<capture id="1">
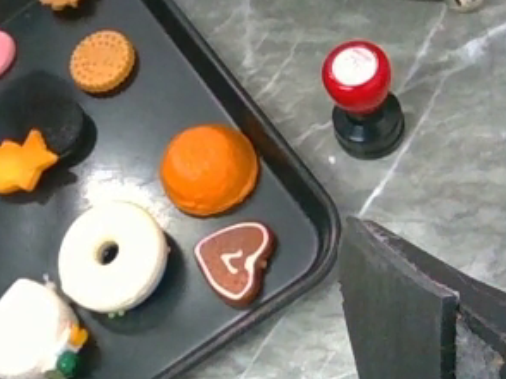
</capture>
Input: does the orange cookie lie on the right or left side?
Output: left
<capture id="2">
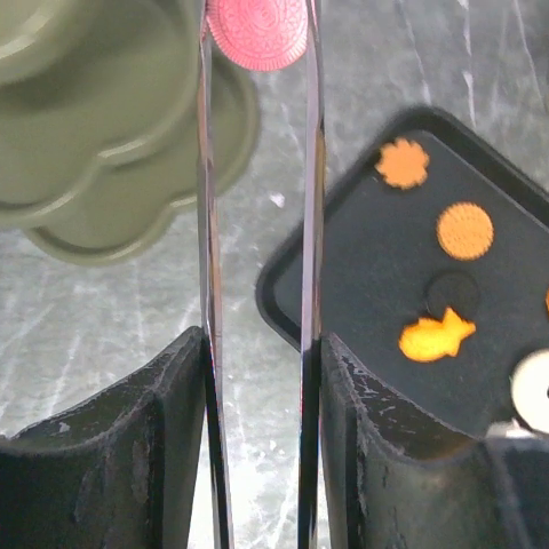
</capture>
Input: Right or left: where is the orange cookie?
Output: right
